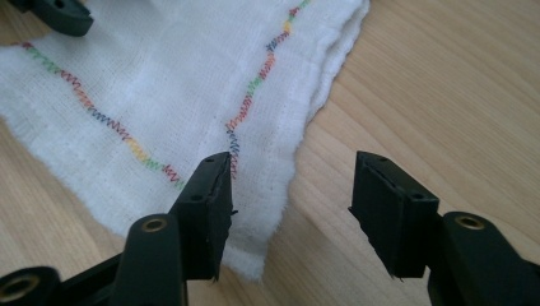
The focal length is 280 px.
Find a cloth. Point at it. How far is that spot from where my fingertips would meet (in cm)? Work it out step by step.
Where the fingertips would meet: pixel (291, 169), depth: about 11.2 cm
Cloth: pixel (191, 79), depth: about 14.6 cm
Ahead = object depth - fingertip depth = 14.6 - 11.2 = 3.4 cm
Right of the fingertips: about -5.0 cm
Down from the fingertips: about -4.5 cm
Distance = sqrt(ahead^2 + right^2 + down^2) = sqrt(3.4^2 + (-5.0)^2 + (-4.5)^2) = 7.5 cm
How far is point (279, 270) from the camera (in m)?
0.115
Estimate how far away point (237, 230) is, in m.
0.120
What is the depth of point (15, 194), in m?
0.115
